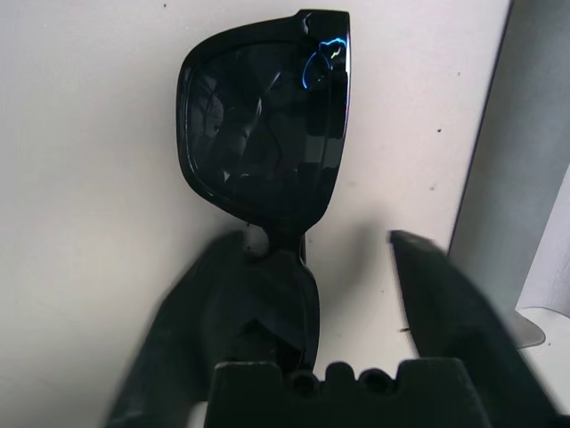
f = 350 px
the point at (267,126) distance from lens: 10.9 centimetres.
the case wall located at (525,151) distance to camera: 13.4 centimetres.
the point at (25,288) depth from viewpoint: 12.9 centimetres.
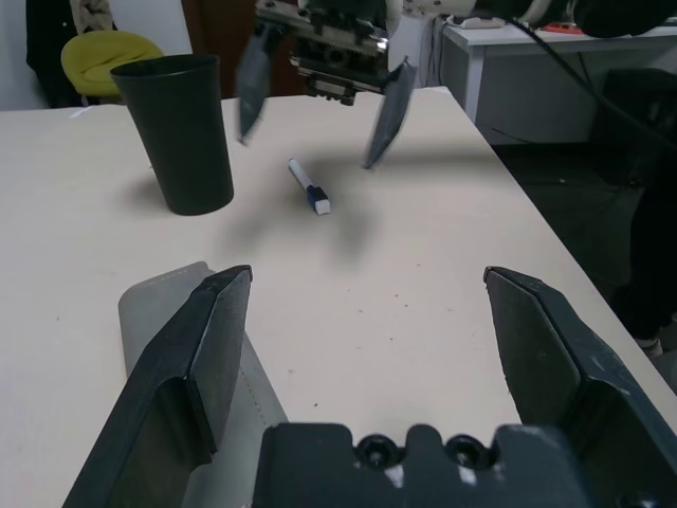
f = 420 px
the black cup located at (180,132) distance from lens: 34.0 centimetres.
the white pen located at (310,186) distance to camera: 37.4 centimetres.
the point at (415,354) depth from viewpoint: 22.2 centimetres.
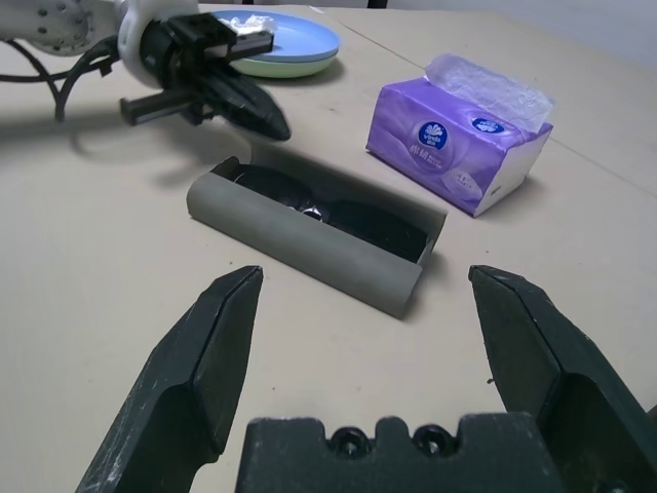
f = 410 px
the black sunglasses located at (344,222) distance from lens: 25.9 centimetres.
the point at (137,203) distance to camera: 26.9 centimetres.
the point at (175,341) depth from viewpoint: 8.6 centimetres.
